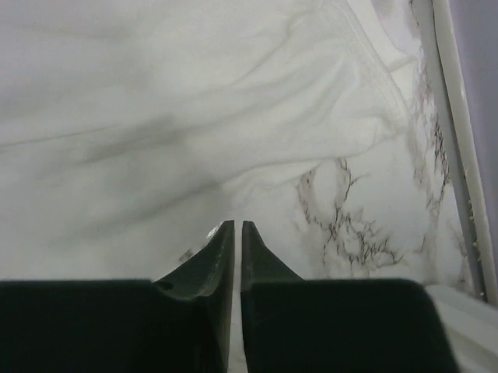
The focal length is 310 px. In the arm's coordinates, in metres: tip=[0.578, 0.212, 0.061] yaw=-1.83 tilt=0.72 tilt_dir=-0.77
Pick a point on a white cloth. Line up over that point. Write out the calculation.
White cloth: at (138, 105)
Spot straight below the gripper: (216, 207)
Gap right in the picture ≈ -0.038 m
Gap up in the picture ≈ 0.058 m
Picture right, in the arm's axes = (cos(yaw), sin(yaw)) = (cos(-1.83), sin(-1.83)) = (-0.256, -0.967)
Picture up, in the arm's axes = (-sin(yaw), cos(yaw)) = (0.967, -0.256)
Move = gap right × picture right + gap up × picture up = -0.038 × (-0.256, -0.967) + 0.058 × (0.967, -0.256) = (0.066, 0.022) m
New position = tip + move = (0.578, 0.212) + (0.066, 0.022) = (0.644, 0.234) m
Distance to move = √(0.066² + 0.022²) = 0.070 m
Lined up before the move (within 0.02 m)? 0.070 ≥ 0.02, so no
